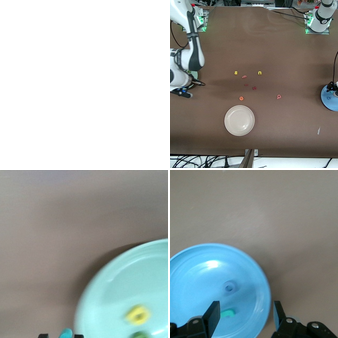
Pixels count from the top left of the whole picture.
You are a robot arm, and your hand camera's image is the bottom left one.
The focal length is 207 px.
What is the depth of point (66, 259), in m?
0.240
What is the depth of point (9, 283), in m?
0.243
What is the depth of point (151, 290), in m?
0.262
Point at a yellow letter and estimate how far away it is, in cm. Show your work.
Location: (137, 314)
Opposite edges: (130, 322), (145, 307)
Apparent size = √((145 - 130)² + (322 - 307)²) = 21 px
Real size ≈ 2.8 cm
Distance = focal length × real size / apparent size = 207 × 2.8 / 21 = 27.6 cm
